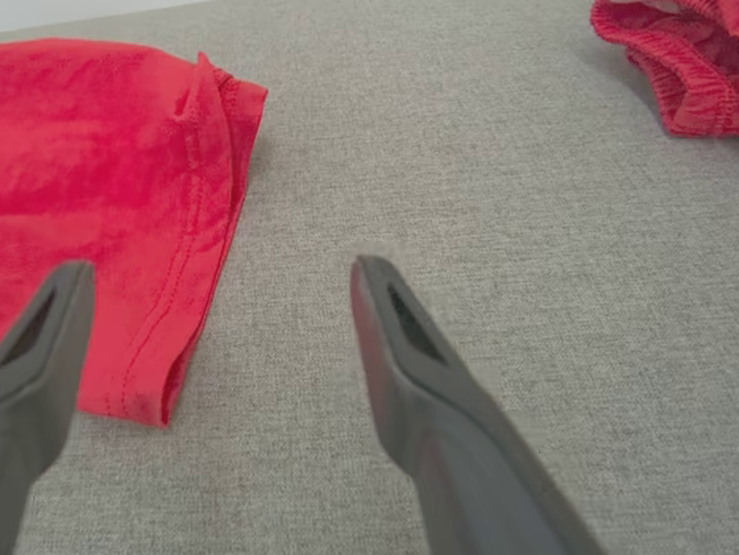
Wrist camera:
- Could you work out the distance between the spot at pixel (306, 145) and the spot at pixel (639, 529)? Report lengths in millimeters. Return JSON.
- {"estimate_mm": 182}
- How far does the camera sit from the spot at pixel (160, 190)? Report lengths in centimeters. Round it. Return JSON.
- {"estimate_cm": 24}
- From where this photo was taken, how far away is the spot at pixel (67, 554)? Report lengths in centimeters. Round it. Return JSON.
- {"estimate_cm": 17}
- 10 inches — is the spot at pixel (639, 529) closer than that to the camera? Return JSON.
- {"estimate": true}
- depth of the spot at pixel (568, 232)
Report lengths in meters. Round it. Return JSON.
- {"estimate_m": 0.24}
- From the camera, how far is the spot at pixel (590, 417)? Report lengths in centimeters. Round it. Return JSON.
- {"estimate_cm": 19}
